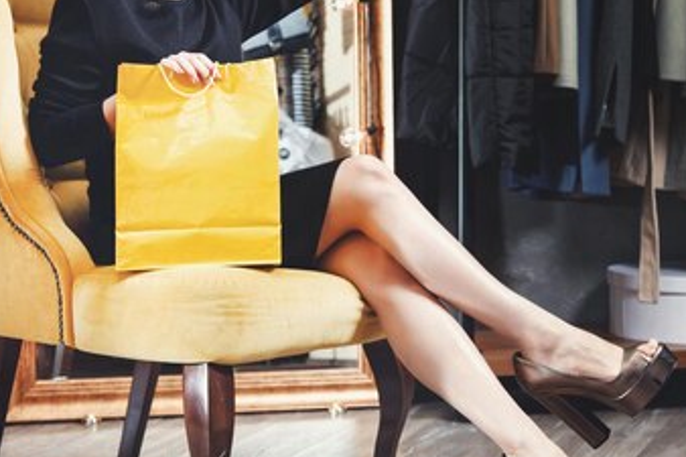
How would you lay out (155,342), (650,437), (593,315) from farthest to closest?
(593,315) → (650,437) → (155,342)

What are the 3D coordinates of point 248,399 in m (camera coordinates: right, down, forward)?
(-0.21, 0.38, 2.97)

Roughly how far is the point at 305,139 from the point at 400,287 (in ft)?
3.44

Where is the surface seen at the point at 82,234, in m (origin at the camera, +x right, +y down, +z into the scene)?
(-0.43, 0.01, 2.21)

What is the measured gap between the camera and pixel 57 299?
1.93 m

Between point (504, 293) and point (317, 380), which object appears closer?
point (504, 293)

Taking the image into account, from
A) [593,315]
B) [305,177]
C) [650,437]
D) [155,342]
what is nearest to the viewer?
[155,342]

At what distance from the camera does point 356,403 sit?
3.00 metres

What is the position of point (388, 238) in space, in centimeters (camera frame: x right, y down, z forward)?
(7, 2, 198)

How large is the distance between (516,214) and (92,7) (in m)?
1.53

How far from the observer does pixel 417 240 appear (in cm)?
196

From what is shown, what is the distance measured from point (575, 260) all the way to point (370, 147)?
698 mm

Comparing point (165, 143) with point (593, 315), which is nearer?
point (165, 143)

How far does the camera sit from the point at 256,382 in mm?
2976

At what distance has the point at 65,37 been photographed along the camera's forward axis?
209 cm

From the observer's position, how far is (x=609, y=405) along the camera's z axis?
2006 mm

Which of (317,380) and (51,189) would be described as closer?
(51,189)

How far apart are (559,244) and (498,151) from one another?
74 centimetres

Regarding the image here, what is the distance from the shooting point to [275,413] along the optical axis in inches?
118

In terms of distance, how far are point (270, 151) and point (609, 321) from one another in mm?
1538

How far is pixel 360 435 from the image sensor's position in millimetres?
2766

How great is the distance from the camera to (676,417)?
2955 mm

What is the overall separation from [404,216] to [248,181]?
26 centimetres
